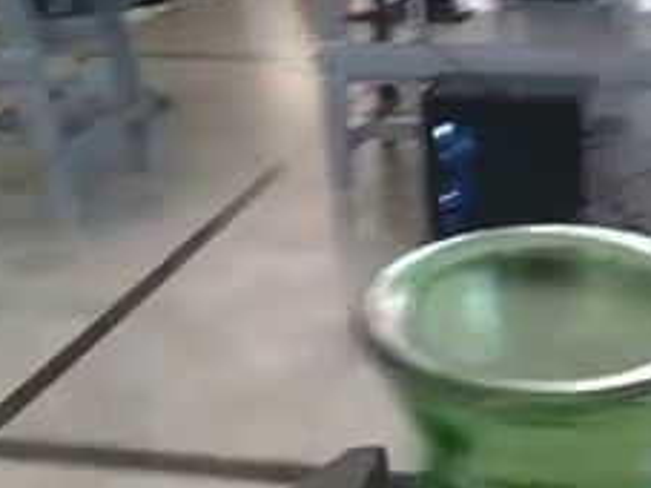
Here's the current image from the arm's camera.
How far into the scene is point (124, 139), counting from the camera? about 3.87 m
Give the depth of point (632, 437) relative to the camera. about 0.09 m
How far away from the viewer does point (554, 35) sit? about 2.95 m
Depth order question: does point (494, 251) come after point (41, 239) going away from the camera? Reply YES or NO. NO
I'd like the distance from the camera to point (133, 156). about 3.82 m
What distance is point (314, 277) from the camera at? about 2.76 m
